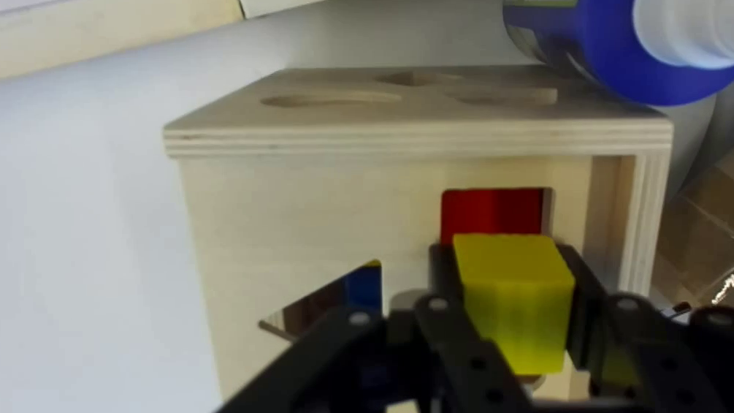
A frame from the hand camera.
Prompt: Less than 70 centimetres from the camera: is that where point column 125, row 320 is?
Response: Yes

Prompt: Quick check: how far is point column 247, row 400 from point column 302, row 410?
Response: Just about 1.0 centimetres.

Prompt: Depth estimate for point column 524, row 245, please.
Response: Point column 524, row 245 sits about 15.8 centimetres away.

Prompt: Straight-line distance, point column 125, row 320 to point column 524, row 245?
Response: Somewhere around 27.7 centimetres.

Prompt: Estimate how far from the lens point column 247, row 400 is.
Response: It's roughly 9.5 centimetres from the lens.

